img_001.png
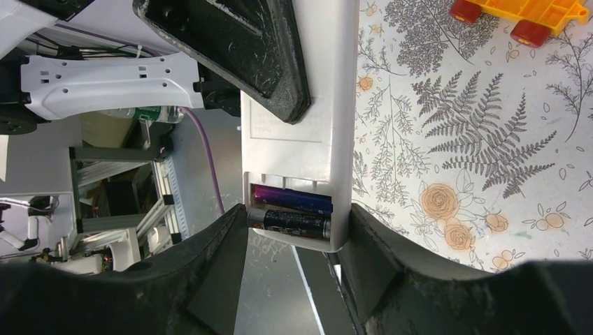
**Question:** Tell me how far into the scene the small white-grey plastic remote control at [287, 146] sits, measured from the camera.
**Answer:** Roughly 13.1 cm from the viewpoint.

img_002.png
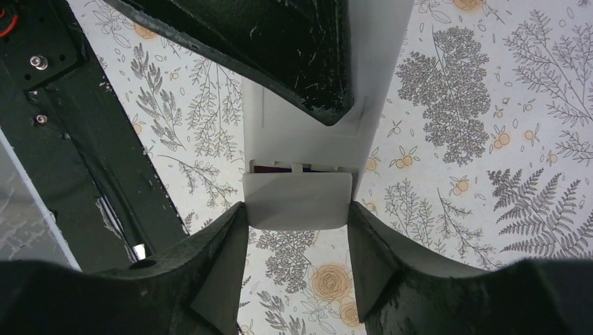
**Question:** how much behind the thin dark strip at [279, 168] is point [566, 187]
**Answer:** Looks like 16.1 cm.

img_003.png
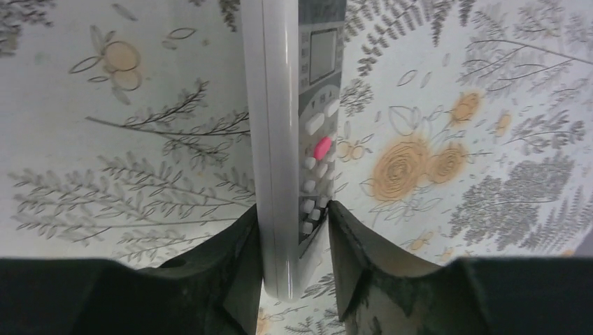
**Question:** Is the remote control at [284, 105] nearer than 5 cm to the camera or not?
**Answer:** No.

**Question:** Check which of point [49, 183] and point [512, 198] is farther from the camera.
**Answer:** The more distant is point [512, 198].

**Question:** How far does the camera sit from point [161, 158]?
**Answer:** Somewhere near 12.4 cm.

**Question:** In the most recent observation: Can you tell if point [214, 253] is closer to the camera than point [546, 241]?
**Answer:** Yes.

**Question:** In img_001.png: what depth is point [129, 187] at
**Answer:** Estimated at 267.9 cm.

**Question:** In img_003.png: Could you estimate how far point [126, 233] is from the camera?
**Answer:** About 13.2 cm from the camera.

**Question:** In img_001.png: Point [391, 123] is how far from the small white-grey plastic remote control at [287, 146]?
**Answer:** Best guess: 27.0 cm.

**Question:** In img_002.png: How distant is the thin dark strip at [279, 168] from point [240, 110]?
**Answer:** I'd say 18.1 cm.

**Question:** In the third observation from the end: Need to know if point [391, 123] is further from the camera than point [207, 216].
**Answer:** No.

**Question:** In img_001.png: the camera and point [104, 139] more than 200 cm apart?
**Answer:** Yes.

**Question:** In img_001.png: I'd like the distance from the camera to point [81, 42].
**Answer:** The camera is 61.2 cm from point [81, 42].

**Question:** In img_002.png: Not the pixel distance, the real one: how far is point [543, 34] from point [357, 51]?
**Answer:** About 29.7 cm, straight-line.

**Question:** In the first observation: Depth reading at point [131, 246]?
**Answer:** It's about 91.7 cm away.

